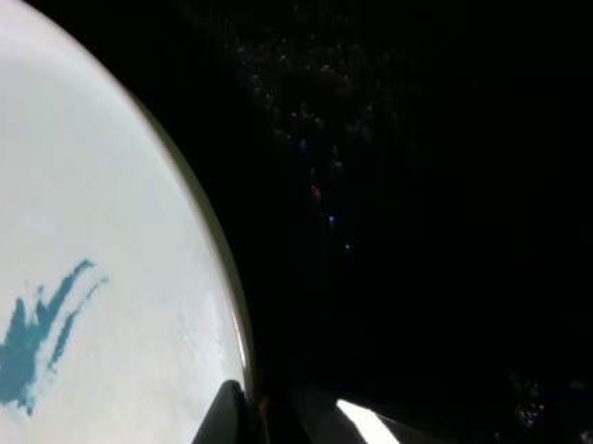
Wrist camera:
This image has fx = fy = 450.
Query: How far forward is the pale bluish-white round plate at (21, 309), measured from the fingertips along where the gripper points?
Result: 0.040 meters
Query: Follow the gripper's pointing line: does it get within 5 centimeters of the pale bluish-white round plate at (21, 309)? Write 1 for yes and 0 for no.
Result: 0
